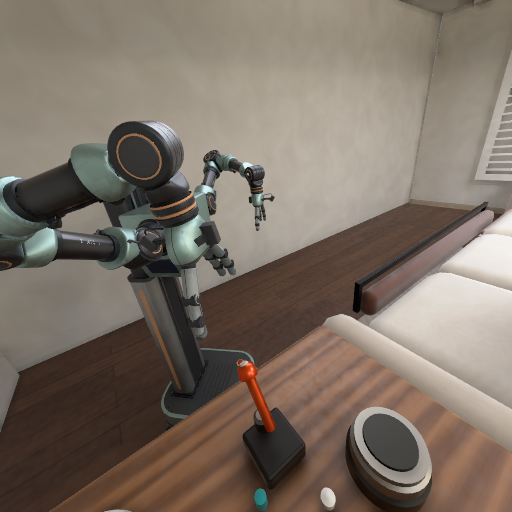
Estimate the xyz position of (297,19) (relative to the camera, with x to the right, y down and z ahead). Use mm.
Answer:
(401, -2287, 2206)

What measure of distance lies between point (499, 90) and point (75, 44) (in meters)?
4.920

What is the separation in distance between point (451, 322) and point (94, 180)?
4.405 feet

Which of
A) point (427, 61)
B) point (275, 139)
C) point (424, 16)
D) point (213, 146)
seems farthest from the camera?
point (427, 61)

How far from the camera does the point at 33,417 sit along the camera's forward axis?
4.753 ft

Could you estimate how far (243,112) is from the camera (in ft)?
7.164

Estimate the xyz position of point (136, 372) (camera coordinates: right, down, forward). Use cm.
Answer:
(-87.2, 85.0, 166.6)

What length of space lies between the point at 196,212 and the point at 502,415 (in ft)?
2.800

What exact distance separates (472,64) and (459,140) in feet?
3.244

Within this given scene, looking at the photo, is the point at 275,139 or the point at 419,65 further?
the point at 419,65

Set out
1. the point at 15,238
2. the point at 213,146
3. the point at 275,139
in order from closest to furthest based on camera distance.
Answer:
the point at 15,238, the point at 213,146, the point at 275,139

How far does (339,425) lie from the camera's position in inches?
20.71

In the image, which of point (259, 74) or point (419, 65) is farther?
point (419, 65)

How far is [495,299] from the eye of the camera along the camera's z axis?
1.103m

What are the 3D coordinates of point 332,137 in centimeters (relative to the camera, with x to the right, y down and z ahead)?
(98.1, -151.9, 292.5)

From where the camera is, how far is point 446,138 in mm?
3780

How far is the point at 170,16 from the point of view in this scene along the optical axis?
5.477 feet

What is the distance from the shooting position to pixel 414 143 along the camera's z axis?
4.077 m

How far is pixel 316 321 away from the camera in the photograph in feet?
6.289

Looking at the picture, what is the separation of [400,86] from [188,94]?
3.303 m

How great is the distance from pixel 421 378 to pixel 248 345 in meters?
1.272

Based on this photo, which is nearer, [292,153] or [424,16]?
[292,153]

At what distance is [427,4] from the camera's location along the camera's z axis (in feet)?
9.988
